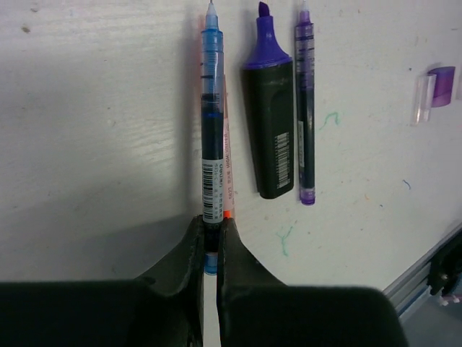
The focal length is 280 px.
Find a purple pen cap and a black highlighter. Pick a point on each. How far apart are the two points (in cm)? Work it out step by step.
Purple pen cap: pixel (445, 74), depth: about 24.0 cm
Black highlighter: pixel (267, 72), depth: about 13.3 cm
Gap across the image: about 17.0 cm
Depth gap = 24.0 - 13.3 = 10.7 cm
Distance = sqrt(gap across the image^2 + depth gap^2) = sqrt(17.0^2 + 10.7^2) = 20.1 cm
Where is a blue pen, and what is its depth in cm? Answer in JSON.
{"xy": [212, 95], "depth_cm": 10.8}
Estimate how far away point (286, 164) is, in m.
0.162
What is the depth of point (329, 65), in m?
0.175
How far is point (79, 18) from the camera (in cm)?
10.0
